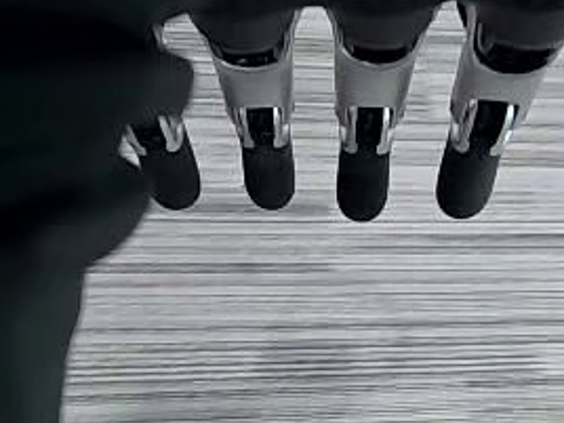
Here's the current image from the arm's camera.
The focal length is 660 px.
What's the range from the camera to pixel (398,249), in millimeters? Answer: 700 millimeters, roughly.
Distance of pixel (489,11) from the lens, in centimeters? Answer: 10.0 centimeters from the camera.
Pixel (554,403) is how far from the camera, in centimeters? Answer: It's 63.3 centimeters away.
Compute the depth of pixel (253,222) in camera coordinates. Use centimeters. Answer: Its depth is about 69.6 centimeters.
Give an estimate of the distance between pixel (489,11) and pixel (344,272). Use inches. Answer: Roughly 23.2 inches in a straight line.
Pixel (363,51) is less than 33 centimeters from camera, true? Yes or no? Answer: yes
